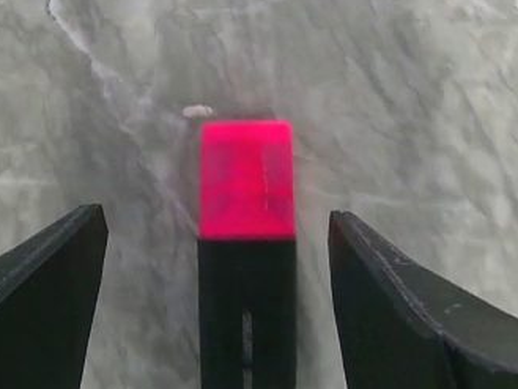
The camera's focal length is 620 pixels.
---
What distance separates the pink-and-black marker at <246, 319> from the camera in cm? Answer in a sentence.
The pink-and-black marker at <246, 319> lies at roughly 17 centimetres from the camera.

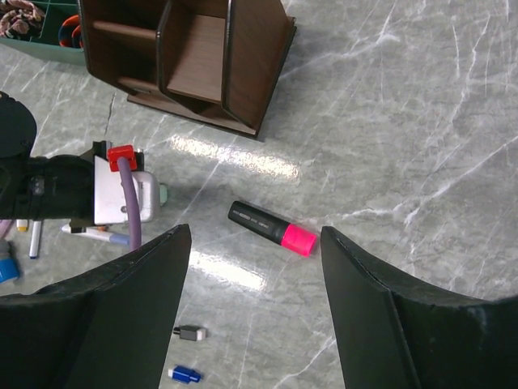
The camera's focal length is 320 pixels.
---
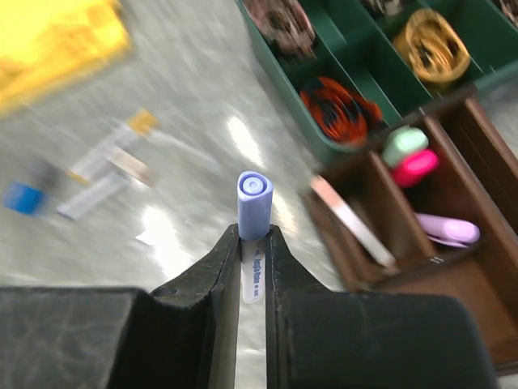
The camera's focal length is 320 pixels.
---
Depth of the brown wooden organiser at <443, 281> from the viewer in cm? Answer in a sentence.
From where the picture was taken, the brown wooden organiser at <443, 281> is about 25 centimetres away.

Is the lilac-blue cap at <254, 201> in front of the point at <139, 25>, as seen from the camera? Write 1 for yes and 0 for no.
1

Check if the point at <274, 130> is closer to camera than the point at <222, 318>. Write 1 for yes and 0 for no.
0

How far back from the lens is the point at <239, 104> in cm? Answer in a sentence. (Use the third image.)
The point at <239, 104> lies at roughly 41 centimetres from the camera.

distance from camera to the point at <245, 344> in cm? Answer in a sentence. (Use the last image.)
The z-distance from the camera to the point at <245, 344> is 33 centimetres.

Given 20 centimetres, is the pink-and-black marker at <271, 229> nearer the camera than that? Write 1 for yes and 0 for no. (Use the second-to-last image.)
0

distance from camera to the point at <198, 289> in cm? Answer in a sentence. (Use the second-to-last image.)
The distance from the camera to the point at <198, 289> is 40 centimetres.

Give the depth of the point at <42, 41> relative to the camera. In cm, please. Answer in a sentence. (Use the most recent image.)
The range from the camera to the point at <42, 41> is 43 centimetres.

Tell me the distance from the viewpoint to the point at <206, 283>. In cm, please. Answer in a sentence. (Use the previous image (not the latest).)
The depth of the point at <206, 283> is 39 centimetres.

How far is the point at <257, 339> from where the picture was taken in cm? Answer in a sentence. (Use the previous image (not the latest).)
The range from the camera to the point at <257, 339> is 37 centimetres.

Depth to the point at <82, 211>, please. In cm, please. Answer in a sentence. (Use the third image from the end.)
From where the picture was taken, the point at <82, 211> is about 14 centimetres away.

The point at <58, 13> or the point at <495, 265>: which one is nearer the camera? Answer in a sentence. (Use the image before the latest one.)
The nearer to the camera, of the point at <58, 13> and the point at <495, 265>, is the point at <495, 265>.

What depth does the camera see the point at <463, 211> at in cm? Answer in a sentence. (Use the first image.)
The distance between the lens and the point at <463, 211> is 19 centimetres.

